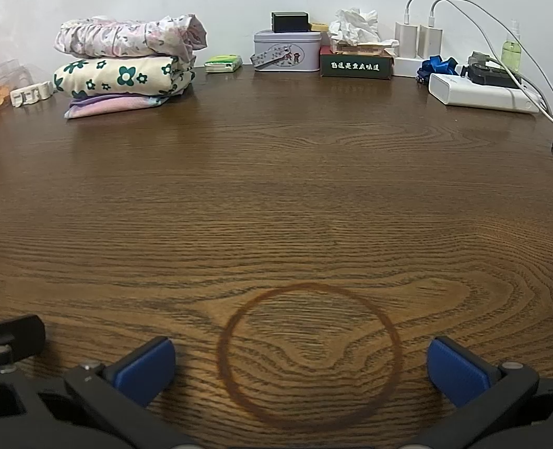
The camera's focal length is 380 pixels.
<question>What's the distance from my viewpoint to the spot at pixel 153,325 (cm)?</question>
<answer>17.2 cm, roughly.</answer>
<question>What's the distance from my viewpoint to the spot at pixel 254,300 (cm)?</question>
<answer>18.1 cm, roughly.</answer>
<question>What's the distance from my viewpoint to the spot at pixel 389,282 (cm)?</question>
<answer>18.5 cm, roughly.</answer>
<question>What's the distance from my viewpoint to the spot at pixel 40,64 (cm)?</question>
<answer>64.7 cm, roughly.</answer>
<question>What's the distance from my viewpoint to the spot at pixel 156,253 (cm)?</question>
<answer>21.8 cm, roughly.</answer>
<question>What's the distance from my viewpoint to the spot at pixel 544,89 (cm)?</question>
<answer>48.9 cm, roughly.</answer>
